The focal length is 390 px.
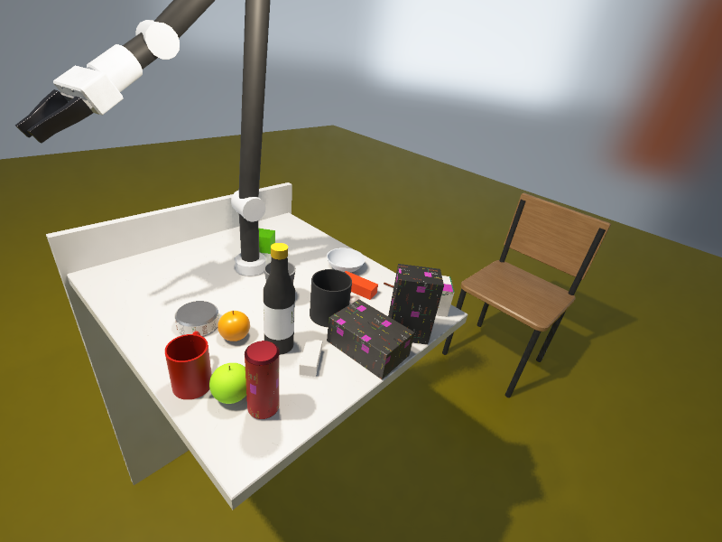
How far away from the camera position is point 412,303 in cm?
80.6

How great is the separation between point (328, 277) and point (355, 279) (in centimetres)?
11.1

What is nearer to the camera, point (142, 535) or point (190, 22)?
point (190, 22)

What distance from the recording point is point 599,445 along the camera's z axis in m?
1.76

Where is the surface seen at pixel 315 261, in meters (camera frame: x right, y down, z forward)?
(-0.129, -0.027, 1.107)

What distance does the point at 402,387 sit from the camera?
75.34 inches

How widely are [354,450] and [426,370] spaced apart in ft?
1.98

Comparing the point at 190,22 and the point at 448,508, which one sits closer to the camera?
the point at 190,22

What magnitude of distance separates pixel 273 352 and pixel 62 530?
49.41 inches

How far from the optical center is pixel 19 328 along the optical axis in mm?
1956

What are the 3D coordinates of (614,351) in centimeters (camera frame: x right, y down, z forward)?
(151.1, 48.2, 233.8)

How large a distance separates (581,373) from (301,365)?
77.53 inches

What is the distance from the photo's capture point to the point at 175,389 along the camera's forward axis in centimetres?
66.6

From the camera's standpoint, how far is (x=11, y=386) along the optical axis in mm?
1673

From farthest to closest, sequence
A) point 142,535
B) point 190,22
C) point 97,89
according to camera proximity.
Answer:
point 142,535, point 190,22, point 97,89

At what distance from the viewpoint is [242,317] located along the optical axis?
2.586 feet

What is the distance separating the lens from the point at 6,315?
2019 millimetres

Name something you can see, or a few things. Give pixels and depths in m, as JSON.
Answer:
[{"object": "bottle", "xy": [279, 301], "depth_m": 0.716}, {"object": "block", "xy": [363, 286], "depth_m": 0.976}, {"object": "mug", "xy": [328, 299], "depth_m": 0.834}, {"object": "box", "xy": [416, 299], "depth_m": 0.801}]
